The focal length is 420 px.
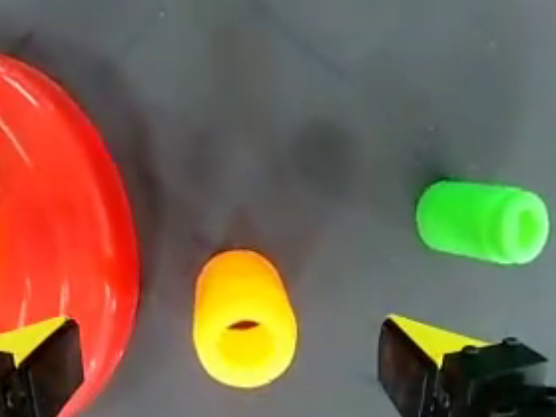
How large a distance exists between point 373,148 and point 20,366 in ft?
0.445

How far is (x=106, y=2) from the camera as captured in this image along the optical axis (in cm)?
14.1

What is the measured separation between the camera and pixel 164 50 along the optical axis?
0.145 metres

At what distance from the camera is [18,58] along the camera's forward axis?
138 mm

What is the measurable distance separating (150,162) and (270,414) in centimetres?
11.2

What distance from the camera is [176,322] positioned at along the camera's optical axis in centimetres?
15.4

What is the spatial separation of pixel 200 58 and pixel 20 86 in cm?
6.6

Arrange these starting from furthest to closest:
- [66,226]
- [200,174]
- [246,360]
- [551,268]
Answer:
[551,268] → [200,174] → [66,226] → [246,360]

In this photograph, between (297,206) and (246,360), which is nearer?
(246,360)

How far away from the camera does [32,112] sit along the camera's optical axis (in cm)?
12.1

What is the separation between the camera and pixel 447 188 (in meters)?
0.147

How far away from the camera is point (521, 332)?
173 mm

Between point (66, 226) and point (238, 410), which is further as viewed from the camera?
point (238, 410)

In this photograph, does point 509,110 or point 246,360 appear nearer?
point 246,360

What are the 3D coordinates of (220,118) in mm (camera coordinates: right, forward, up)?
(-21, 150, 32)

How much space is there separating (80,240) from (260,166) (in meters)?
0.068

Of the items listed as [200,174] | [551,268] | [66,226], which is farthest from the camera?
[551,268]

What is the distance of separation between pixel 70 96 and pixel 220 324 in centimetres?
10.3

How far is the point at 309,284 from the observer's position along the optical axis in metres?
0.158

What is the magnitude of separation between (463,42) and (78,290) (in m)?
0.178

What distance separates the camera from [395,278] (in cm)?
16.2

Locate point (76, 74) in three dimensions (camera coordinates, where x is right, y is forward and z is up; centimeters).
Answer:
(-7.6, 14.2, 5.0)

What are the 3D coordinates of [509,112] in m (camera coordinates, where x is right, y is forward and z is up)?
(0.103, 0.163, 0.040)
